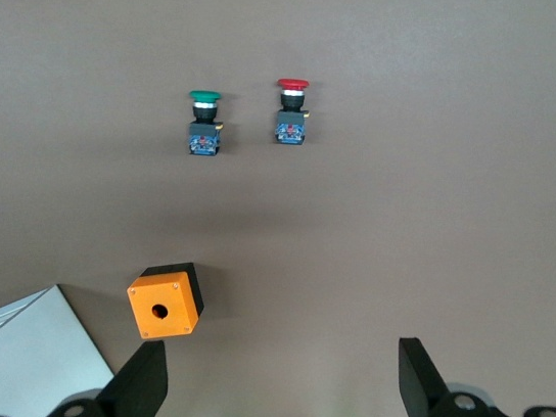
The width across the orange box works out to 0.09 m.
Along the camera's viewing axis, the orange box is 0.52 m out.
